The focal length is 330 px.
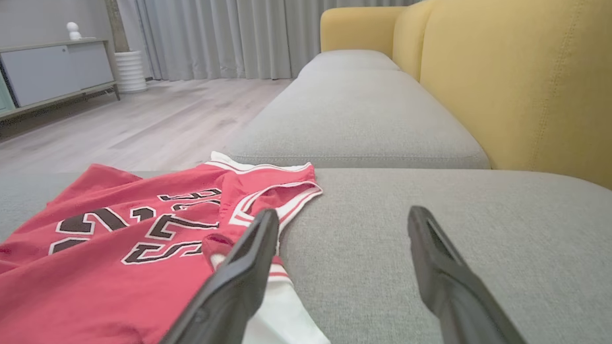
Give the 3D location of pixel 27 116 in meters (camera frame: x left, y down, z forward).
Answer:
(1.976, -0.393, 2.479)

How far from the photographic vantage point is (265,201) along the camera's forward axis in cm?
34.0

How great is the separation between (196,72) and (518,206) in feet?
12.993

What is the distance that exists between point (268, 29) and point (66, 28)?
5.682ft

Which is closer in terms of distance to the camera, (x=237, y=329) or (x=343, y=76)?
(x=237, y=329)

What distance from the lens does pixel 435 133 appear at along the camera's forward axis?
0.656 meters

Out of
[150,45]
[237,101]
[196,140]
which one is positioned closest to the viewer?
[196,140]

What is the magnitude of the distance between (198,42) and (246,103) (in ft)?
5.120

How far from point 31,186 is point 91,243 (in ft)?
0.906

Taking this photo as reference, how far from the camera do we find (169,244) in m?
0.299

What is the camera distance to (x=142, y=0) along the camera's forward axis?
3586 millimetres

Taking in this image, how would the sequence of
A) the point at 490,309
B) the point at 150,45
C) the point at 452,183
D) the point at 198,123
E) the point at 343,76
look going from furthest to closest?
the point at 150,45 → the point at 198,123 → the point at 343,76 → the point at 452,183 → the point at 490,309

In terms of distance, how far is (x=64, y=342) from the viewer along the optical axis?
0.691 feet

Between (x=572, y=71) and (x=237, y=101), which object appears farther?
(x=237, y=101)

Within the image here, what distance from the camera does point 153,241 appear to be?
0.980 feet

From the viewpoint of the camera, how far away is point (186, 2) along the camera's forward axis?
11.683 feet

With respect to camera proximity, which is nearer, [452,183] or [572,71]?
[452,183]

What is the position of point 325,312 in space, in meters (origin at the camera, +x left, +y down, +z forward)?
(-0.014, 0.100, 0.226)

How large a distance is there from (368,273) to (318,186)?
6.57 inches

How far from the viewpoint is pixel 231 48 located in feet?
12.166

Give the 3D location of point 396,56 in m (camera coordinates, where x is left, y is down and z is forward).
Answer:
(-0.624, -0.793, 2.226)

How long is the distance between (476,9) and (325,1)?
114.32 inches

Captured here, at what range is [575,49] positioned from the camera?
46.0 cm
